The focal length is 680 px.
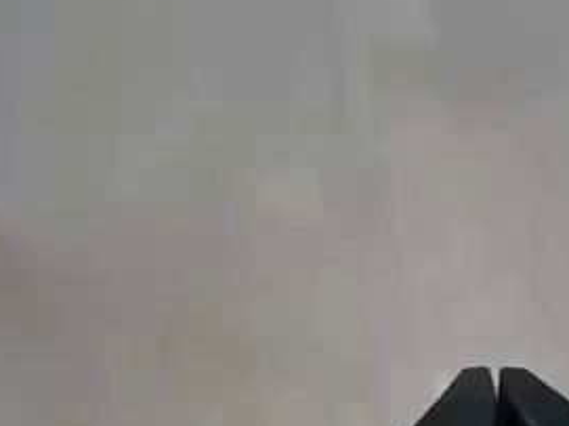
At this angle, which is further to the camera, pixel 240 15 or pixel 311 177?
pixel 240 15

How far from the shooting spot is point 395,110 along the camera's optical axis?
0.244 metres

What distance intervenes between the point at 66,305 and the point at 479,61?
183 millimetres

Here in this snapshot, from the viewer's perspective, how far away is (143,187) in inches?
11.25

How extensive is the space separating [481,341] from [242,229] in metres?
0.099

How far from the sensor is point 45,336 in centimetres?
28.7

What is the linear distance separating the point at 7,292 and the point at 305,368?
13.9 centimetres

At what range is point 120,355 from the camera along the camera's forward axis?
267 millimetres

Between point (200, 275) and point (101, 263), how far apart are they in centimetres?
4.6

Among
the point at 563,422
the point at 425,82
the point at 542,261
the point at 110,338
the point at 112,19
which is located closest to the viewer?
the point at 563,422

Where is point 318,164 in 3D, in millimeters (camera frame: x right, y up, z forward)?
(13, 17, 252)

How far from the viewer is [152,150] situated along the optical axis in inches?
11.41

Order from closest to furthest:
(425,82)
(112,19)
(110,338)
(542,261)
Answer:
(542,261) < (425,82) < (110,338) < (112,19)

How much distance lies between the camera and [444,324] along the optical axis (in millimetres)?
212

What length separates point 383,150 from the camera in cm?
24.1

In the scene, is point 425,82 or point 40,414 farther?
point 40,414

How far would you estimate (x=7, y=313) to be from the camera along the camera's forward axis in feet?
0.982

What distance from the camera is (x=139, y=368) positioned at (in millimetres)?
262

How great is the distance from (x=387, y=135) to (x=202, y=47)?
9.3 cm

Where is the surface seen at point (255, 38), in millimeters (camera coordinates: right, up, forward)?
(-10, 68, 283)

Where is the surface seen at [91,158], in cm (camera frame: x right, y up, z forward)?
(-7.6, 2.1, 30.3)

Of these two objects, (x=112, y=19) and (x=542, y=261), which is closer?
(x=542, y=261)

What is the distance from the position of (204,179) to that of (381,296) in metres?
0.087
